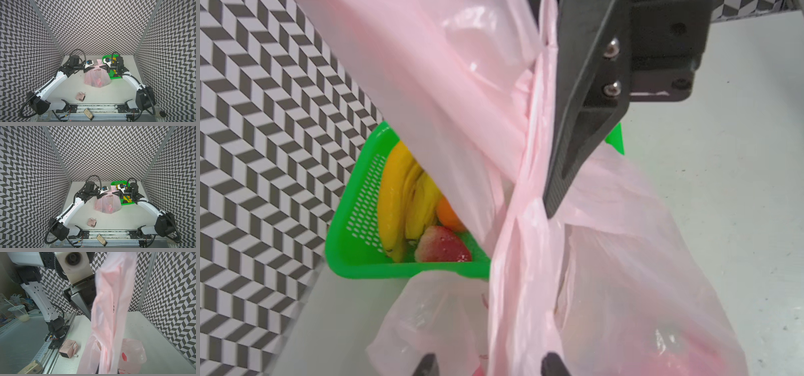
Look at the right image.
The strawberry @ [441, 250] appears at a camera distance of four hundred twenty millimetres.
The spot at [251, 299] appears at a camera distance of four hundred sixty-eight millimetres.
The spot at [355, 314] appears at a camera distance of four hundred seventy-six millimetres.
